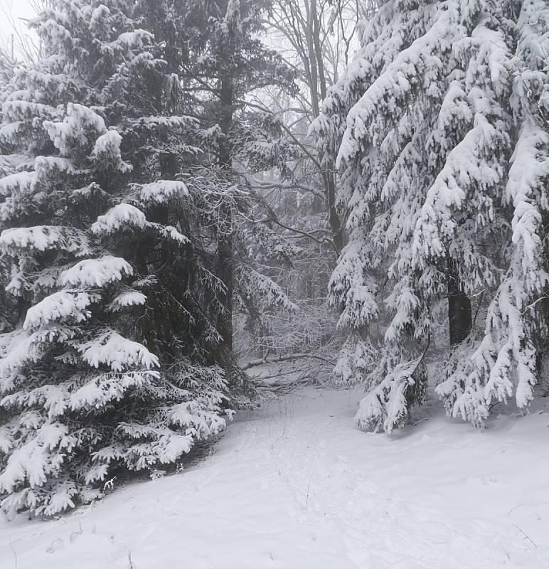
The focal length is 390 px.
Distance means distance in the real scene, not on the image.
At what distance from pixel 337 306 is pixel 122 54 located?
6.85m

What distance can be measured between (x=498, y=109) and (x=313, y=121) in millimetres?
3267

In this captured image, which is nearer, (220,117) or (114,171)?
(114,171)

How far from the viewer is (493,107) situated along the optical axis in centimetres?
571

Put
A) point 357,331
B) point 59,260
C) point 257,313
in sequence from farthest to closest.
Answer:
point 257,313 > point 357,331 > point 59,260

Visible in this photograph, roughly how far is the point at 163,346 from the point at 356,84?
6340 millimetres

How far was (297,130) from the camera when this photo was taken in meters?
19.8

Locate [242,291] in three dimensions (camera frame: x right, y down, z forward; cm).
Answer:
(-85, 18, 1052)

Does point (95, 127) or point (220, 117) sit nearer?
point (95, 127)

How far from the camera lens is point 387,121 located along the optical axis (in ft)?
21.9

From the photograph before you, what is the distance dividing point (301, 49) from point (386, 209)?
8.70 meters

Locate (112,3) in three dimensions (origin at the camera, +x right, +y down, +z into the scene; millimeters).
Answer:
(-3348, -5794, 8062)

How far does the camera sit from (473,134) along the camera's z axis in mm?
5570

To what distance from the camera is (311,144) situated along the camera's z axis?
17.9 metres

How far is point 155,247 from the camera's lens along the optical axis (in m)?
8.31

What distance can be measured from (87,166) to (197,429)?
5153 mm

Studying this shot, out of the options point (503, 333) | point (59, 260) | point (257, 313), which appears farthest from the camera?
point (257, 313)

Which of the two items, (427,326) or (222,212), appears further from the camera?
(222,212)

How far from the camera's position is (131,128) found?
302 inches

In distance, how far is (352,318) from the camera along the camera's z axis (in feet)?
28.8

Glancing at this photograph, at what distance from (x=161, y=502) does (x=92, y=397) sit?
176 cm

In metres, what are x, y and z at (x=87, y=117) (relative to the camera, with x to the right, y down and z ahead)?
(-3.11, -2.78, 6.52)

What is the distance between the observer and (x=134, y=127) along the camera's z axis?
7.89m
